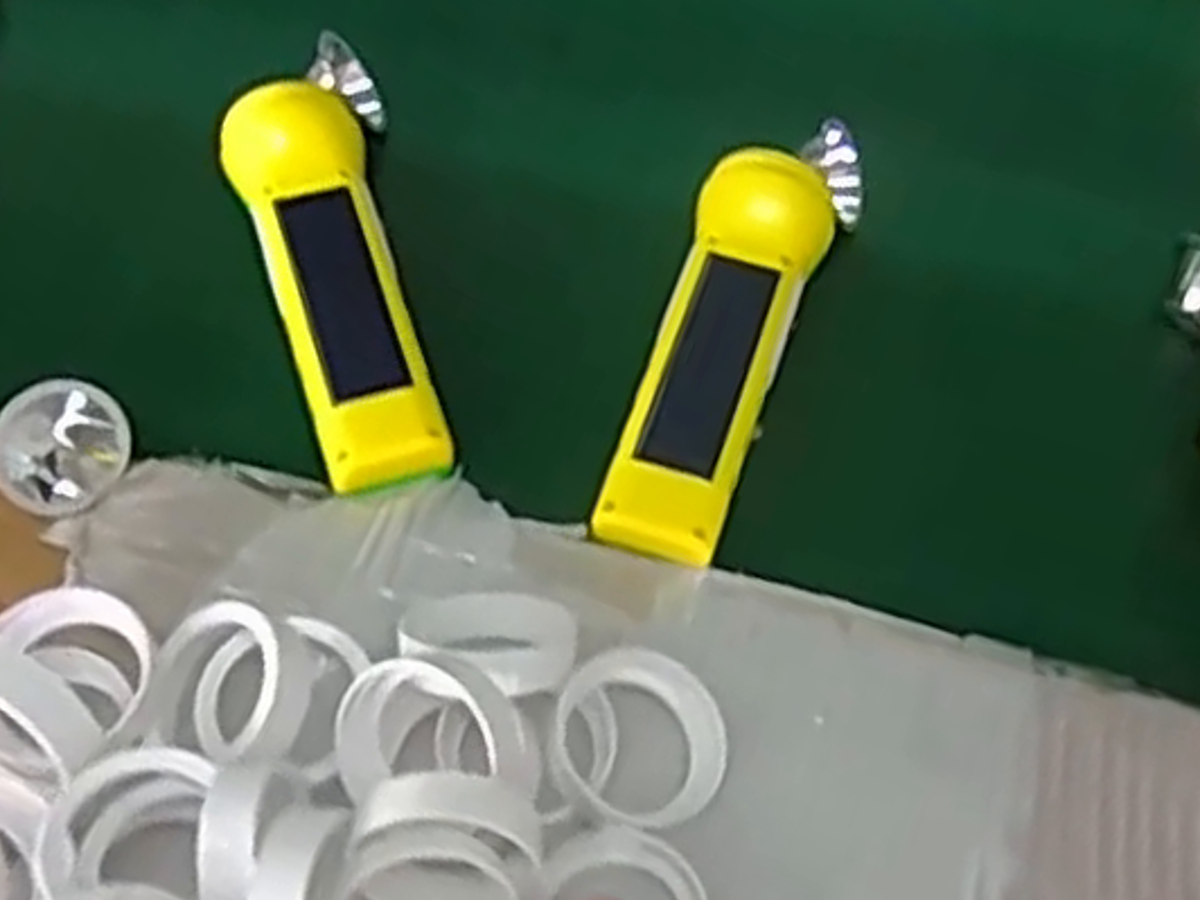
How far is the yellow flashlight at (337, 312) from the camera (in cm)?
51.1
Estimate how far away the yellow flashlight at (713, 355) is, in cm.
50.8
